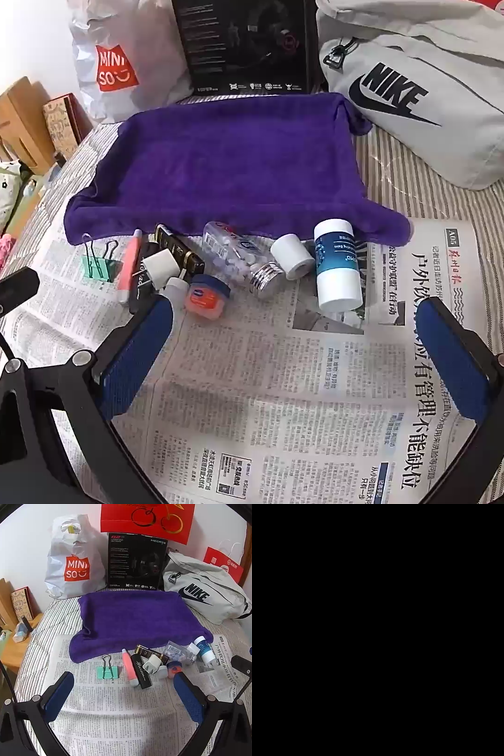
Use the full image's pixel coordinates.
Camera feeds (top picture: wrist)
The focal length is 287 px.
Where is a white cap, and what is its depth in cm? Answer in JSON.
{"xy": [291, 254], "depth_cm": 23.9}
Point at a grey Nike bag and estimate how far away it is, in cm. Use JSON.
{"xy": [460, 95], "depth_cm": 24.2}
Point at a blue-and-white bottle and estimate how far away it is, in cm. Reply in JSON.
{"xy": [334, 266], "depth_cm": 22.2}
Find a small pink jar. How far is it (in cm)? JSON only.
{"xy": [206, 297], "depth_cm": 22.5}
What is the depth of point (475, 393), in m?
0.057
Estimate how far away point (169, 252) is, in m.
0.248
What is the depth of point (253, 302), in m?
0.242
